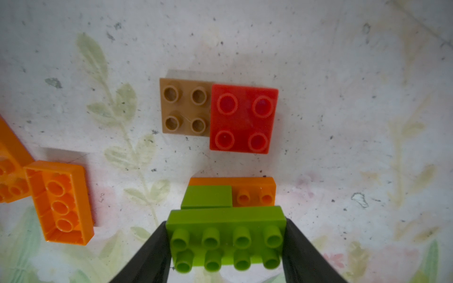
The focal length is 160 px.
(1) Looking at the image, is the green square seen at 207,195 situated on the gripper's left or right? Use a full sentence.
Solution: To center on the green square seen at 207,195, the arm must translate left.
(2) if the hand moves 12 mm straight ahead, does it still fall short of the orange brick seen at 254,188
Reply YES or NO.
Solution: YES.
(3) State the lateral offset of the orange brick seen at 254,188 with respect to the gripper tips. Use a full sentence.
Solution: The off-center distance of the orange brick seen at 254,188 from the gripper centerline is 0.8 in to the right.
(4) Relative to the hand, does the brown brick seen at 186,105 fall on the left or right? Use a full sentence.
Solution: With respect to the fingers, the brown brick seen at 186,105 is located on the left.
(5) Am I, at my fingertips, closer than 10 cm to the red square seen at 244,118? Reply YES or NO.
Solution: YES.
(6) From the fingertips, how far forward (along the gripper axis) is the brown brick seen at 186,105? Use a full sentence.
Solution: Along the tool axis, the brown brick seen at 186,105 sits beyond the tool tip by 1.2 in.
